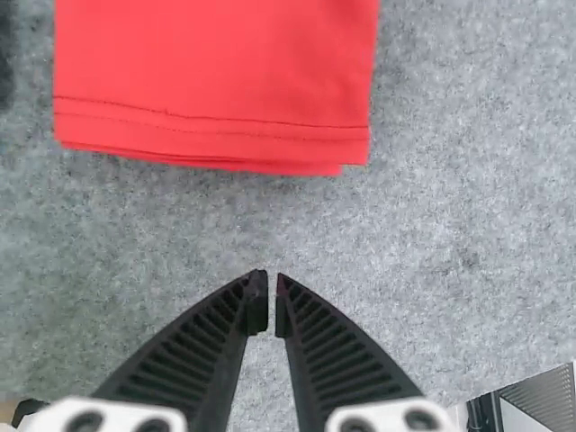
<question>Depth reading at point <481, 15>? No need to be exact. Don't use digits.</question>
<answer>Ten inches.</answer>
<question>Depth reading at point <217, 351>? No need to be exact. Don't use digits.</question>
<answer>Four inches.</answer>
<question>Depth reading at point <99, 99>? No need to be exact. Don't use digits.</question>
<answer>Seven inches.</answer>
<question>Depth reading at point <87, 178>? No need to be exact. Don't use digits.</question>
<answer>Eight inches.</answer>
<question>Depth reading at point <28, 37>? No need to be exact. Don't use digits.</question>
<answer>Seven inches.</answer>
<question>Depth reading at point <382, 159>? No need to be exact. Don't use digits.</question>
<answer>Nine inches.</answer>
